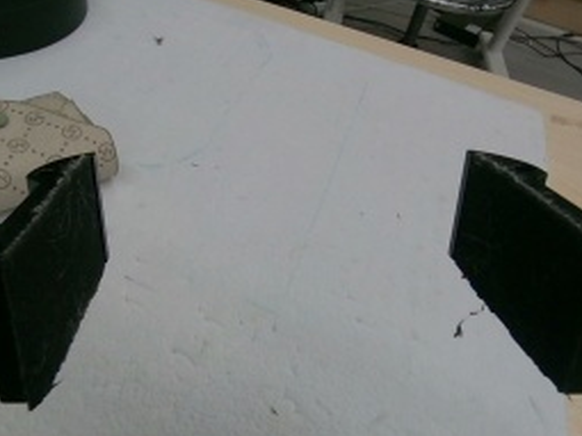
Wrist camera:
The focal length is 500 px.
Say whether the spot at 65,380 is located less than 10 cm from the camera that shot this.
No.
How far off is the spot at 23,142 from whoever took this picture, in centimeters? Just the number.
20.7
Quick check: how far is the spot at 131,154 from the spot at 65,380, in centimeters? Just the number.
12.8
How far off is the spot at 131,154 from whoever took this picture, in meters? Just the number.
0.260
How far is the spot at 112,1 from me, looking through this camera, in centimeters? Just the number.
37.4
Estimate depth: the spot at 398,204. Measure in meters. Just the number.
0.281
